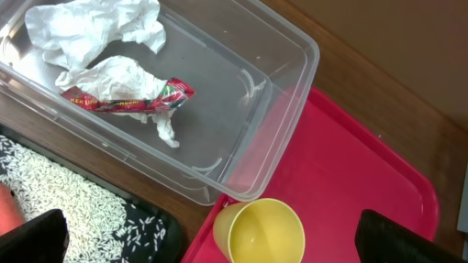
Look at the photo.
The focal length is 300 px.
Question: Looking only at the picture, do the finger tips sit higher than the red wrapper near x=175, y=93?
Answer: No.

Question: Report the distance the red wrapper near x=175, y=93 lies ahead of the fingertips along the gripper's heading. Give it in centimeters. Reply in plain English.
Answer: Looking down the gripper's axis, the fingertips are behind the red wrapper near x=175, y=93 by 21.2 cm.

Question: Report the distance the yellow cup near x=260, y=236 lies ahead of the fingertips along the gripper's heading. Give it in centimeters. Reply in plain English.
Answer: Looking down the gripper's axis, the fingertips are behind the yellow cup near x=260, y=236 by 16.1 cm.

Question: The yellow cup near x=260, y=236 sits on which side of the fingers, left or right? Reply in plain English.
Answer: Horizontally, the yellow cup near x=260, y=236 is offset from the gripper to the right.

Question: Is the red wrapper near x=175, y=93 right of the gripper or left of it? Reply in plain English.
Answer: Compared with the jaws, the red wrapper near x=175, y=93 is off to the left.

